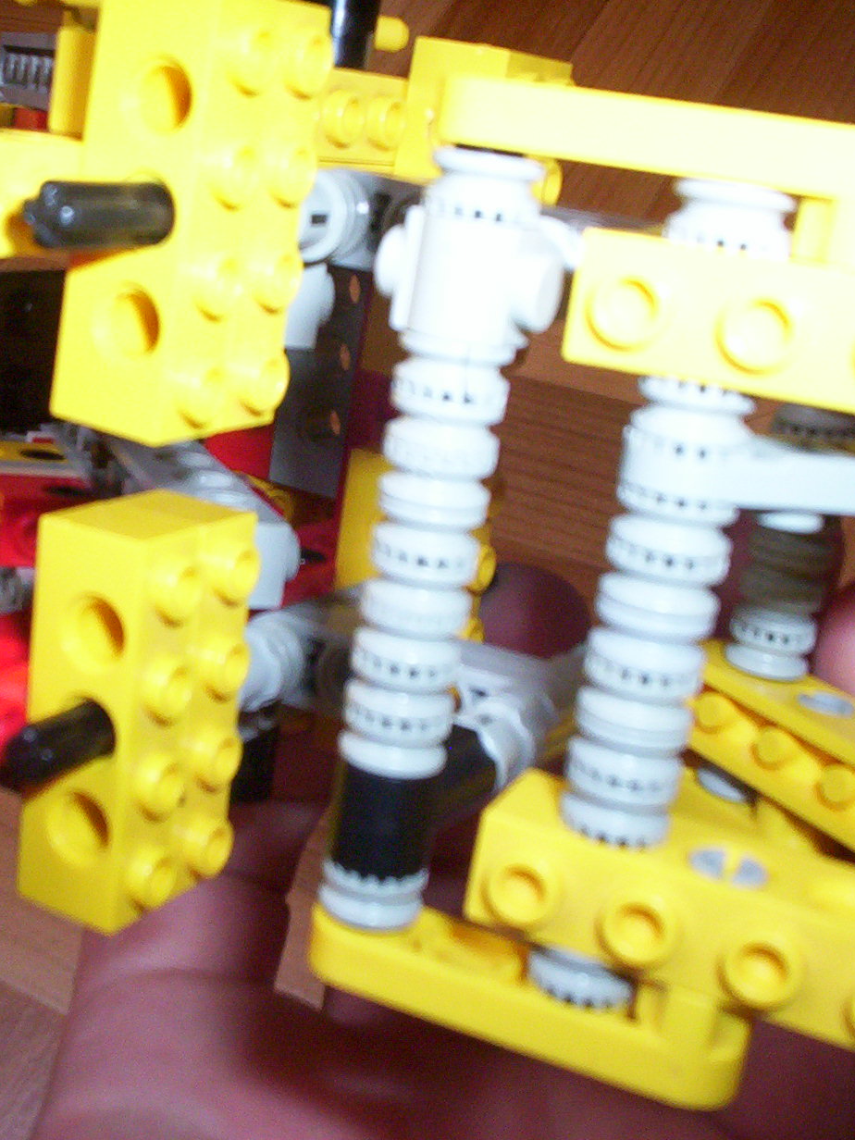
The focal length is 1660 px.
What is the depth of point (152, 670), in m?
0.132
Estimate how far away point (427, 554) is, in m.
0.112
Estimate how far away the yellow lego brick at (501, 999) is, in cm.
12.0
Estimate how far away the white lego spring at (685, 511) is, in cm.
10.7
